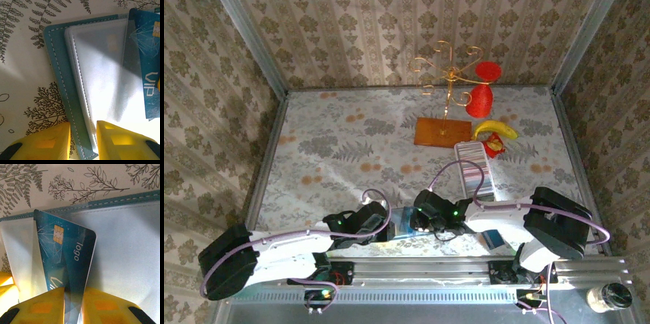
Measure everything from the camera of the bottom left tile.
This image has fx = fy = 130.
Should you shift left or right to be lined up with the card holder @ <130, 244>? Right
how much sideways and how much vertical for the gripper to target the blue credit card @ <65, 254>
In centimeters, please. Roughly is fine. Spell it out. Left by one centimetre, up by three centimetres
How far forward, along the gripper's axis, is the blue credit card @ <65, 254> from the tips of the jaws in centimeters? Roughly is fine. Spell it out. One centimetre
